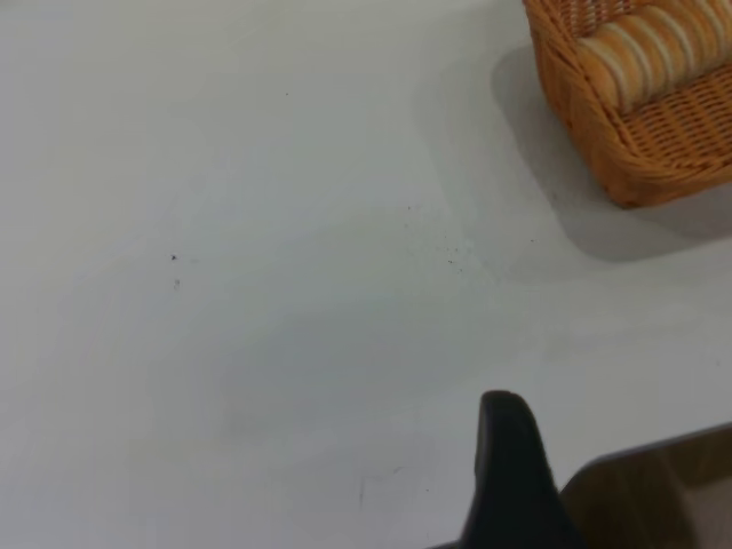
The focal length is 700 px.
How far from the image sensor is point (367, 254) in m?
0.48

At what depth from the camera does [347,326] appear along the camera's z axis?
461mm

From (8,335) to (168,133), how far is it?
187 mm

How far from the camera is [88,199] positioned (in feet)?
1.70

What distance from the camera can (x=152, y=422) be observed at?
0.44 m

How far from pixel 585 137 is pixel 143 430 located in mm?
340

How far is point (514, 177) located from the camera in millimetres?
507

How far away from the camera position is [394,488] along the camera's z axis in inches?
16.23

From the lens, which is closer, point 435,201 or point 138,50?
point 435,201

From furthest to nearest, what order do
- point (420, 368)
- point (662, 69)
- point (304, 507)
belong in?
point (662, 69)
point (420, 368)
point (304, 507)

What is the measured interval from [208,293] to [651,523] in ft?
3.48

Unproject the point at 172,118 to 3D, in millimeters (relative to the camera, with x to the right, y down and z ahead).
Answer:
(-157, -128, 549)

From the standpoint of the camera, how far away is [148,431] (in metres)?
0.44

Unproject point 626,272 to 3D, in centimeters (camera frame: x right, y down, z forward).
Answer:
(16.8, -0.7, 46.8)

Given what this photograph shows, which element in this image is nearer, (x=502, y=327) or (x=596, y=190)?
(x=502, y=327)

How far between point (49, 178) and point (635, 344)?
1.415 feet

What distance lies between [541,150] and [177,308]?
283 millimetres

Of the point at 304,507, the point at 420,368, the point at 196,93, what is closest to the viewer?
the point at 304,507

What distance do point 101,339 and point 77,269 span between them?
2.33 inches

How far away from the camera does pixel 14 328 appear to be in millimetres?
474

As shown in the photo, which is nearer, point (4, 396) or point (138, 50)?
point (4, 396)

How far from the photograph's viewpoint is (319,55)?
0.57 meters

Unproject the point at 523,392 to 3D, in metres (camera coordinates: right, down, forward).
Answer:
(0.092, 0.068, 0.434)
